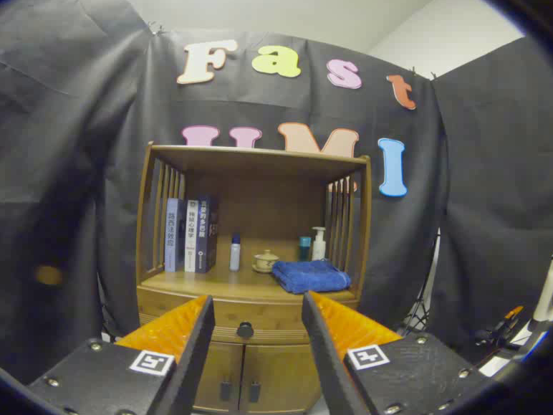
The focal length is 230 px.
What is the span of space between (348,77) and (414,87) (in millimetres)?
546

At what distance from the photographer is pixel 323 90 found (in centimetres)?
102.4

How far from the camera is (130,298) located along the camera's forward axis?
2.343ft

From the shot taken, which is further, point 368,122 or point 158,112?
point 368,122

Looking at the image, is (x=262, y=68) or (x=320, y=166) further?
(x=262, y=68)

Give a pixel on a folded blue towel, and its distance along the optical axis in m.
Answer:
(310,275), 0.574 m

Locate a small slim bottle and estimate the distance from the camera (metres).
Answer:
(235, 252), 0.762 metres

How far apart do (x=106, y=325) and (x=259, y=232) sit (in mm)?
798

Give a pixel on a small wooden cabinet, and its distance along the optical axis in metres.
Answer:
[251, 284], 0.622 metres

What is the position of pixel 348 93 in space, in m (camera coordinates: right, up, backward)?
(0.388, 0.676, -1.051)

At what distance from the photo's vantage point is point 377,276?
97.5cm

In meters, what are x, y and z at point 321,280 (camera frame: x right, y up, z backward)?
(0.118, -0.211, -0.560)

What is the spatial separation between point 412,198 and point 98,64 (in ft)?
5.115

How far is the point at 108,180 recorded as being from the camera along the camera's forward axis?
2.391 feet

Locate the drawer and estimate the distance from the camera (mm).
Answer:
(251,320), 492 mm

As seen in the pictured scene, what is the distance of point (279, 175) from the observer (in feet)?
2.640

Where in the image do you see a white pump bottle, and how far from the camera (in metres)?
(319, 244), 0.803 metres

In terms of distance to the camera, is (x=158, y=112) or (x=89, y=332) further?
(x=158, y=112)

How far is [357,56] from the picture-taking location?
1110mm

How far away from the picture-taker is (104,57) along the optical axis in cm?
55.6

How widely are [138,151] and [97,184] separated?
0.228 meters

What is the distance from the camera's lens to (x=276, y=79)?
984 mm

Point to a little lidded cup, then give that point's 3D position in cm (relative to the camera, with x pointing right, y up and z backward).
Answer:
(266,260), at (-3.2, -19.9, -74.8)
